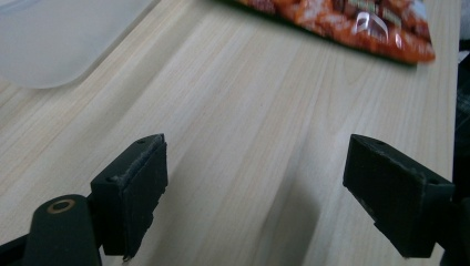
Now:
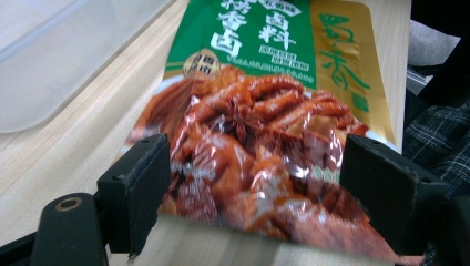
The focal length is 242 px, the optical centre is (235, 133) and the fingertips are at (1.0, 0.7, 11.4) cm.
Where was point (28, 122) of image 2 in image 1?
[64, 78]
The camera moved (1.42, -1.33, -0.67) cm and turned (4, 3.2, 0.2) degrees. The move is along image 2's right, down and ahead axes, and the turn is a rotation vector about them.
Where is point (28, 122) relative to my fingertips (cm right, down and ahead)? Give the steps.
Same point in image 1: (64, 78)
Lens distortion: small
With the camera's turn undone = (64, 78) rotated by (-4, -3.2, -0.2) degrees = (45, 94)
Parallax in y = 94 - 122 = -28 px
Pixels from centre = 94 - 133 = -39 px
Depth = (focal length * move down - pixels from centre * move ahead) / parallax = (242 * (-1.33) - (-39) * (-0.67)) / (-28) = (-321.86 - 26.13) / (-28) = -347.99 / (-28) = 12.4 cm
Right of the camera ≈ -10.8 cm
Down from the camera ≈ -0.6 cm
Offset = (right, down, depth) - fingertips = (-10.8, -0.6, 12.4) - (1.0, 0.7, 11.4) = (-11.8, -1.3, 1.0) cm
Is that point where the fingertips would close? no
